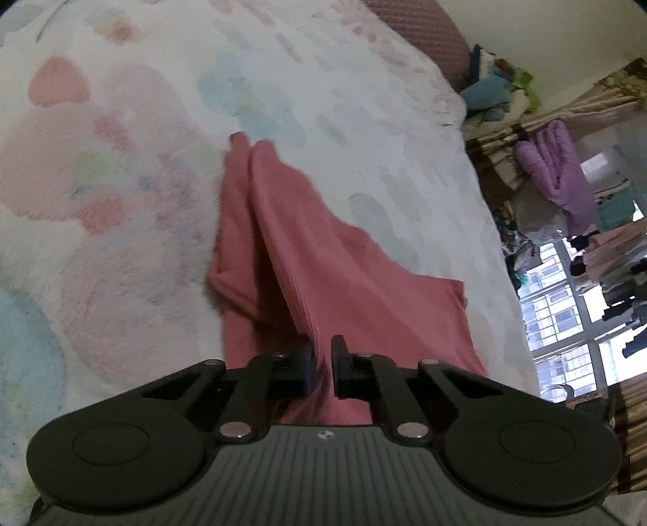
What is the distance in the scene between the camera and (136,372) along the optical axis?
12.7 cm

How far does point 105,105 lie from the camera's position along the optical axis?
0.16 metres

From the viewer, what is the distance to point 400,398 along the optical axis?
2.87 inches

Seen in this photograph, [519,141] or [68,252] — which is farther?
[519,141]

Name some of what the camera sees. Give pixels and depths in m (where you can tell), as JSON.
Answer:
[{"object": "pink garment", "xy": [344, 275]}, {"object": "mauve pillow", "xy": [425, 32], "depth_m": 1.241}, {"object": "floral bedspread", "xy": [121, 202], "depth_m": 0.151}, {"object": "window", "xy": [566, 323]}, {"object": "hanging purple garment", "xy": [562, 170], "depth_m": 1.167}]

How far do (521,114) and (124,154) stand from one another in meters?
2.11

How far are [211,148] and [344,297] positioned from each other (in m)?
0.16

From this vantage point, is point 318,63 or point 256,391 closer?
point 256,391

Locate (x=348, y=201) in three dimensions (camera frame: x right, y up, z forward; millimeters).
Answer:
(32, 78, 347)

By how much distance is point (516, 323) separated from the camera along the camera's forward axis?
0.71 meters

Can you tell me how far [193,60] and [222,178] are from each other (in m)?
0.17

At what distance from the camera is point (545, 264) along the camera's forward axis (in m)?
2.50

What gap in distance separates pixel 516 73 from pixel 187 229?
2.33 metres

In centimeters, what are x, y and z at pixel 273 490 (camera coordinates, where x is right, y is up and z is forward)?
(-0.8, -4.0, 4.3)

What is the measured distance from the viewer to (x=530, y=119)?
133.5 centimetres

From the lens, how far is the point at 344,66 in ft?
2.07

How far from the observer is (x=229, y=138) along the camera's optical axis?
0.24 meters

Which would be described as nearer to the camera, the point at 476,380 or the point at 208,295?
the point at 476,380
